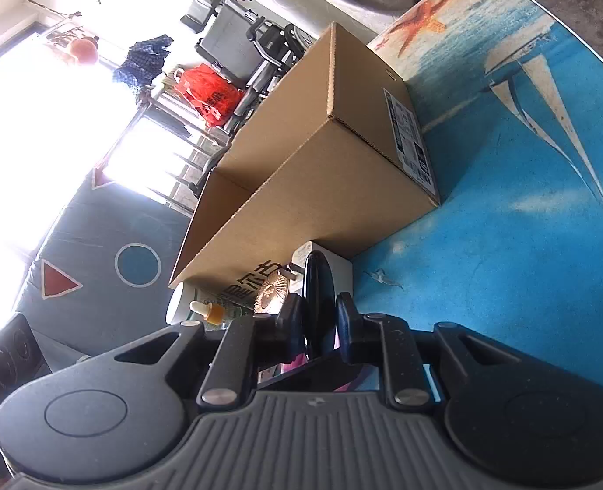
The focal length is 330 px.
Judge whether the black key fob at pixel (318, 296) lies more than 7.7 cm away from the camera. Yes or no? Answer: yes
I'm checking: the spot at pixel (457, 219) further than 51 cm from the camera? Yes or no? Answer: no
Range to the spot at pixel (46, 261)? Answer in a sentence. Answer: The distance from the camera to the spot at pixel (46, 261) is 114.5 cm.
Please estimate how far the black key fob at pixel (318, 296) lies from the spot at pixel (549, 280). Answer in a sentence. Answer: The vector from the black key fob at pixel (318, 296) to the spot at pixel (549, 280) has a length of 13.0 cm.
